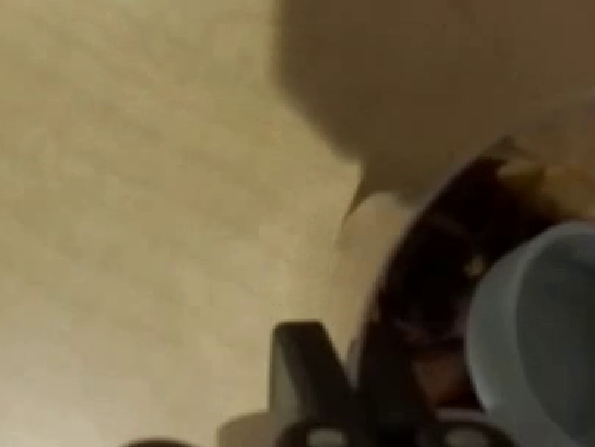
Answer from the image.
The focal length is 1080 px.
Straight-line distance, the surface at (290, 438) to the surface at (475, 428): 2.3cm.
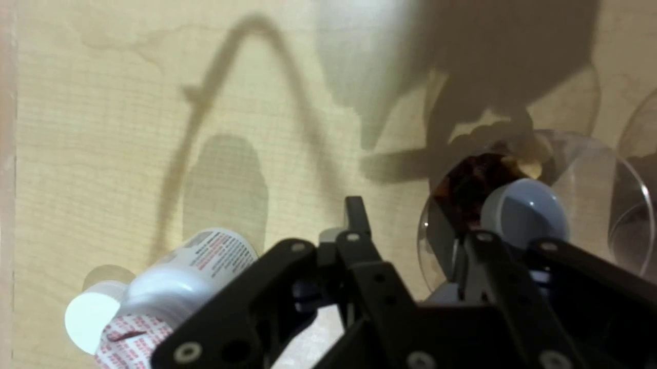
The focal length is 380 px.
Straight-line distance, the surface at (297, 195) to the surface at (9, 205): 18.6cm.
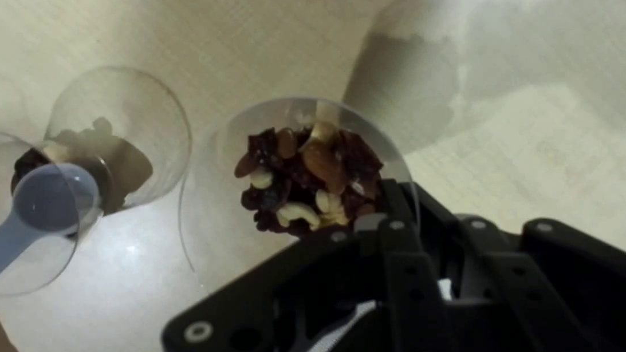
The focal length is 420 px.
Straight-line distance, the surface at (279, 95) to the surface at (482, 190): 14.8cm.
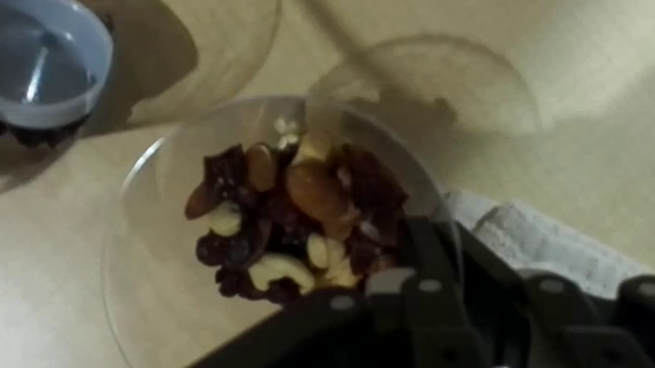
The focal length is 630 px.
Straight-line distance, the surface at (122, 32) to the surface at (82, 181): 5.4cm.
